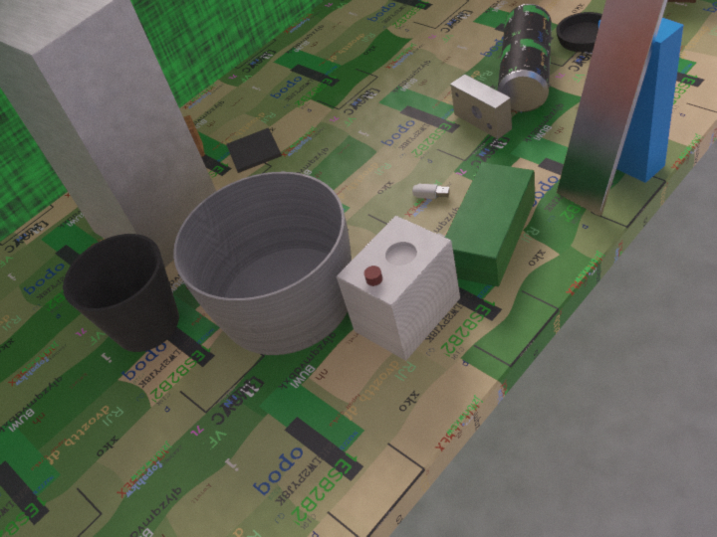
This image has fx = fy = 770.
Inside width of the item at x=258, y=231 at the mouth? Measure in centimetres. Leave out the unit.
14.5
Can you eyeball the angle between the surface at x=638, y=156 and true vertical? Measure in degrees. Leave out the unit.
0
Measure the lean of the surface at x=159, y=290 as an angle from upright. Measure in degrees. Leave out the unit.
10
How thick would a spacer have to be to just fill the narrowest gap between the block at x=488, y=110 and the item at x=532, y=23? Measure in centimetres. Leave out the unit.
1.0
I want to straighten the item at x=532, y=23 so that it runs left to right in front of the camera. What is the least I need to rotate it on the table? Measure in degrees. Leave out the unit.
79
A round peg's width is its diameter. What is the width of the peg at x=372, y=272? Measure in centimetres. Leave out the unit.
1.4
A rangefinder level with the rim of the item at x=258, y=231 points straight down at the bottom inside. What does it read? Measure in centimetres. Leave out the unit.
8.9
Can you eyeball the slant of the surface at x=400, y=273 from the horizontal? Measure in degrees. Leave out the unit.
0
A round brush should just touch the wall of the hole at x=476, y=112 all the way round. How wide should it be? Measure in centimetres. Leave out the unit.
1.6
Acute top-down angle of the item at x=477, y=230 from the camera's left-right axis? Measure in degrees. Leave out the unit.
65
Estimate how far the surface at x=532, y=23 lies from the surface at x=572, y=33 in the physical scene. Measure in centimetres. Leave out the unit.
8.2
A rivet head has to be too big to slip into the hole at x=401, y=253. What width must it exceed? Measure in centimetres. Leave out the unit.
2.6
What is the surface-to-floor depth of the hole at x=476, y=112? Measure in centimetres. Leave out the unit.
0.4
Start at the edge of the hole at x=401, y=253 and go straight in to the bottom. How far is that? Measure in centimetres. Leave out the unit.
0.5
